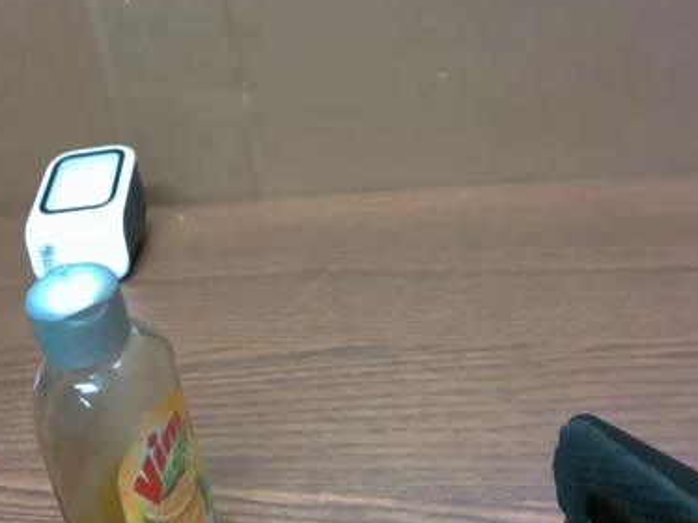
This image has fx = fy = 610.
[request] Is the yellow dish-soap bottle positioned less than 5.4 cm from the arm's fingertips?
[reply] no
